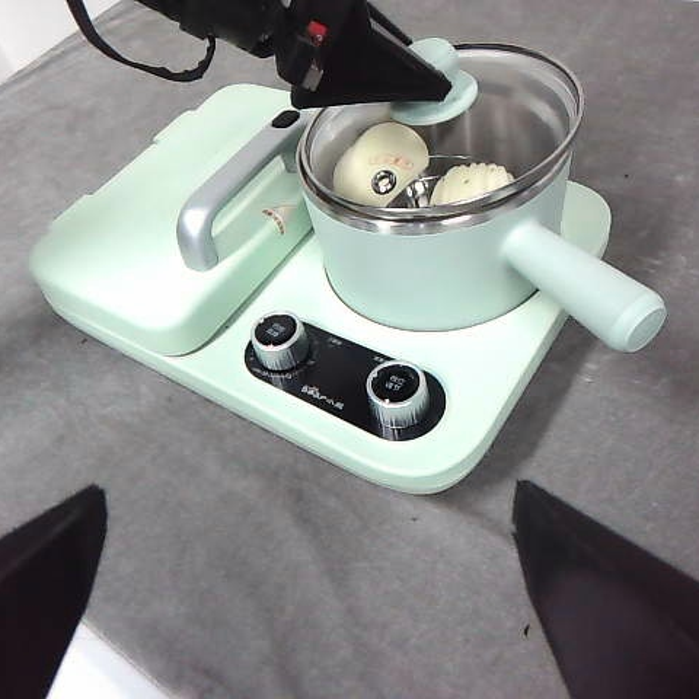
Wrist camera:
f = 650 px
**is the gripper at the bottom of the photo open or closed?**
open

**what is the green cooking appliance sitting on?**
a grey cloth-like surface

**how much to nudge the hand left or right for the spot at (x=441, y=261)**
Right: 2.8 in.

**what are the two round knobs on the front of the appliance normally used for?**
adjusting the cooking settings

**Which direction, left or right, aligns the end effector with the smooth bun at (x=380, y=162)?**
Right.

